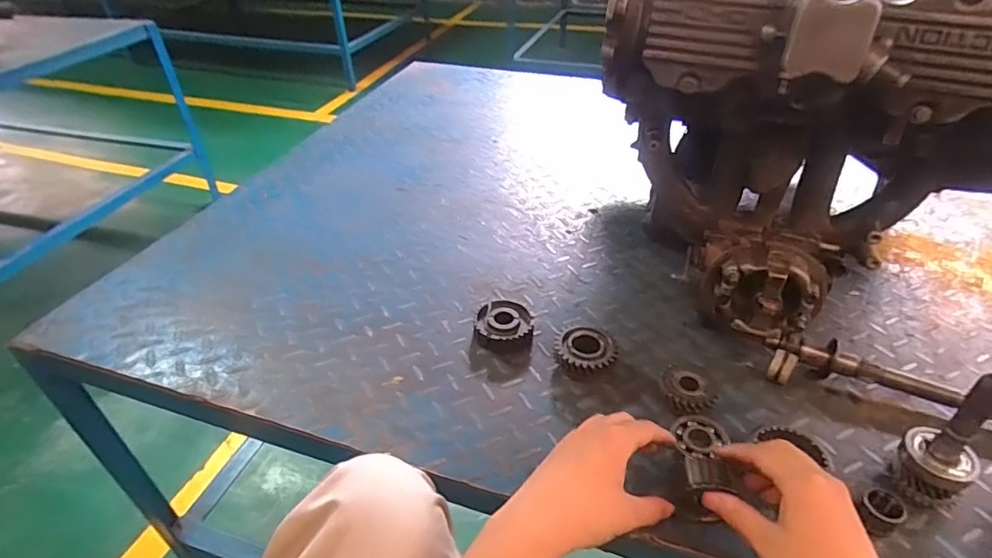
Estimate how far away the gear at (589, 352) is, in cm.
58.5
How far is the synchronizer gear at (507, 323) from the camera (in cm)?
62.7
